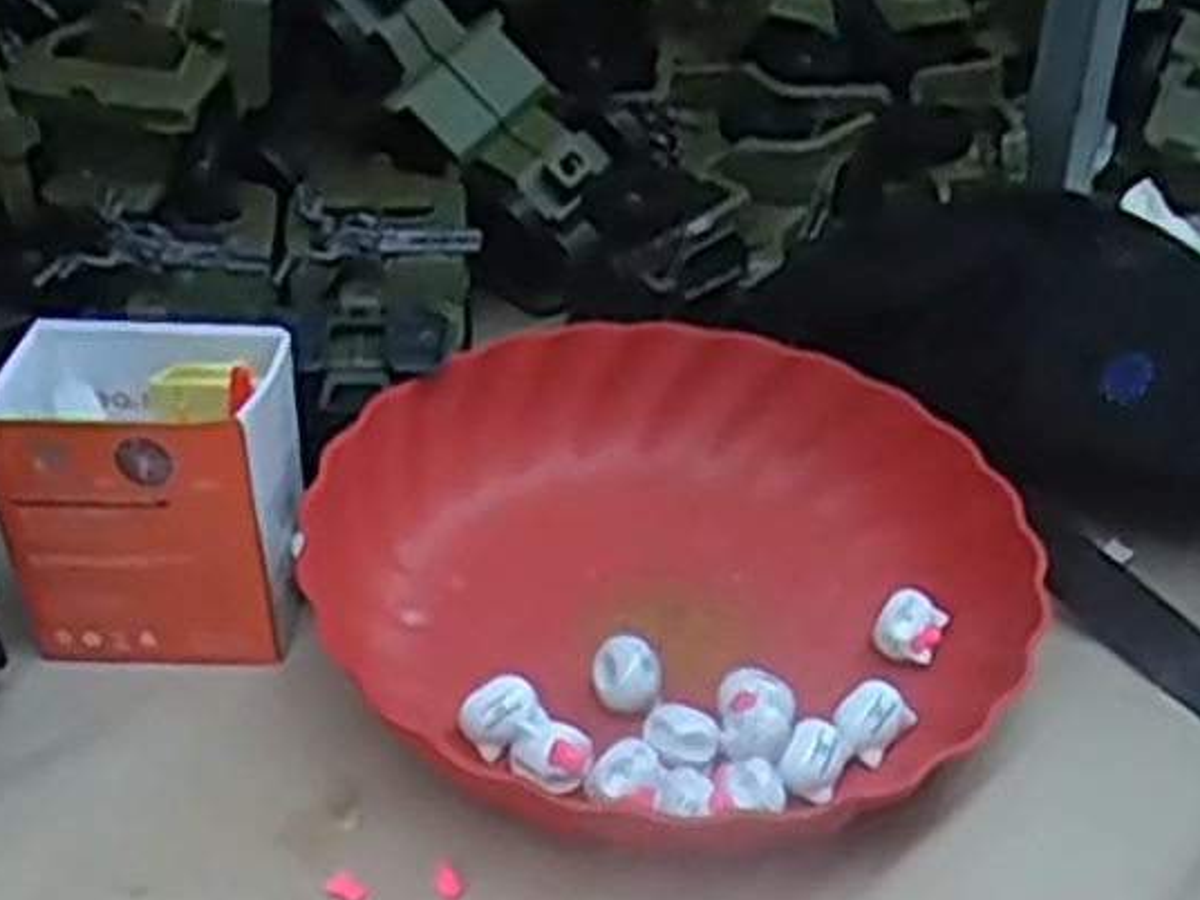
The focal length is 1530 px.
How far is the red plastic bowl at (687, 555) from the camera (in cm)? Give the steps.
Endpoints: (295, 579), (1046, 579)
Physical size ≈ 26.4 cm
Size in the image = 1046 - 295 = 751 px
Distance = focal length * physical size / size in the image = 1530 * 26.4 / 751 = 53.8 cm
